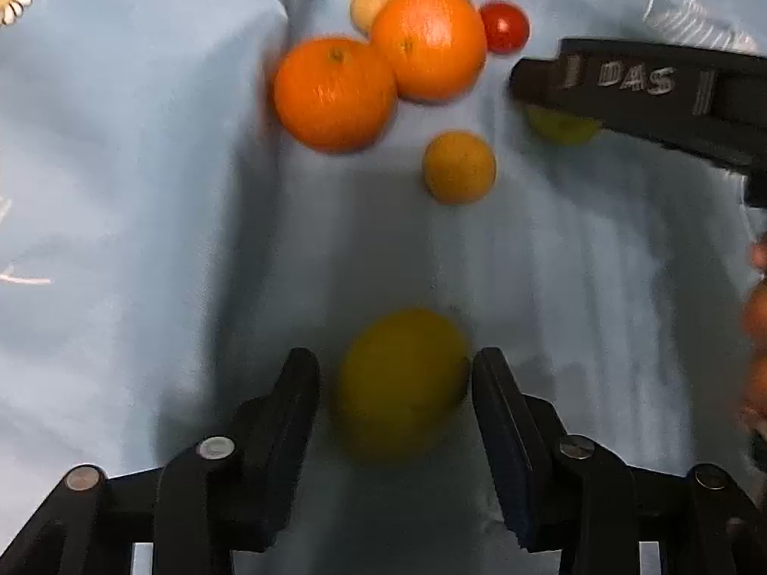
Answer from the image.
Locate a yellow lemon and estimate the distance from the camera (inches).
x=403, y=384, 4.2 inches

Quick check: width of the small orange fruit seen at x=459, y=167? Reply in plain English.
1.0 inches wide.

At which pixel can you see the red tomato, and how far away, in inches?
x=505, y=26, 7.5 inches

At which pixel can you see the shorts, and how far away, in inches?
I'd need a view that shows the shorts, and this one doesn't.

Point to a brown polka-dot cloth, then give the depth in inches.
I don't see a brown polka-dot cloth.

